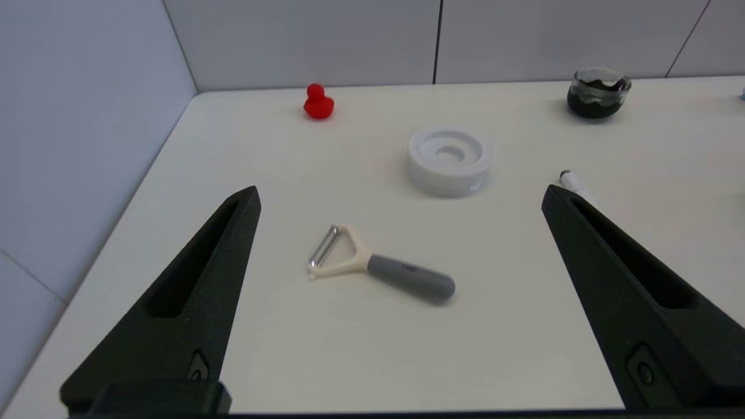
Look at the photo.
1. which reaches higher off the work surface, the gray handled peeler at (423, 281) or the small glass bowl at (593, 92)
the small glass bowl
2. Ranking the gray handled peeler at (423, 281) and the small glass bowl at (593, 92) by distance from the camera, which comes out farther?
the small glass bowl
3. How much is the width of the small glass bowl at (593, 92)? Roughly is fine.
about 0.07 m
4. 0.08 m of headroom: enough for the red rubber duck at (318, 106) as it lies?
yep
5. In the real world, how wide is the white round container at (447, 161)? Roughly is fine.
about 0.10 m
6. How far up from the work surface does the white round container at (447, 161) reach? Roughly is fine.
about 0.04 m
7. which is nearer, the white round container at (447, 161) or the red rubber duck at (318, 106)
the white round container
